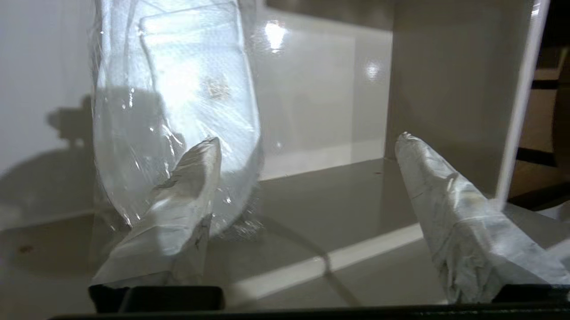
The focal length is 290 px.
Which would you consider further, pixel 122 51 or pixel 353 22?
pixel 353 22

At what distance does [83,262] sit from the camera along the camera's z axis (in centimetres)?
20.1

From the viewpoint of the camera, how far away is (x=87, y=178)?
10.51 inches

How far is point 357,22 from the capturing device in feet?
1.173

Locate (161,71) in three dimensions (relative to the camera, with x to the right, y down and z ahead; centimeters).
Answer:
(-8.1, -5.8, 18.5)

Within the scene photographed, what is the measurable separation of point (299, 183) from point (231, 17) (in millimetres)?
193

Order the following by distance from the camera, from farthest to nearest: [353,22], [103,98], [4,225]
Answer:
[353,22], [4,225], [103,98]

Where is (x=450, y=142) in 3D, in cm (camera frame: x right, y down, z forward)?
(18.8, -2.1, 32.8)

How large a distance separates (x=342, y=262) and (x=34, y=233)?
0.253 m

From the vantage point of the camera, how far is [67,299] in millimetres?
166

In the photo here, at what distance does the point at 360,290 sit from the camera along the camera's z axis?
0.181m

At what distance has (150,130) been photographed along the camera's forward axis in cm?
18.5

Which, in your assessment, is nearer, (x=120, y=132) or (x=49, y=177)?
(x=120, y=132)

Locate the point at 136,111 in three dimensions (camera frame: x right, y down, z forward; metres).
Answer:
(-0.096, -0.032, 0.182)

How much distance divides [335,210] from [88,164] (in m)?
0.235

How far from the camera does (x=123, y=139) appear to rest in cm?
18.0

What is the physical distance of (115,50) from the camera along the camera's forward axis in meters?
0.175

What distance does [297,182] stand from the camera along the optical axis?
0.339 meters

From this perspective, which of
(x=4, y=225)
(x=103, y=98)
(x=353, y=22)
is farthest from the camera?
(x=353, y=22)

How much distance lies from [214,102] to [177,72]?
0.100ft

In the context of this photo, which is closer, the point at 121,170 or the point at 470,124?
the point at 121,170

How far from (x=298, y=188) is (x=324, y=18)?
0.203 meters

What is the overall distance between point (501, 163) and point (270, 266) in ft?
0.831
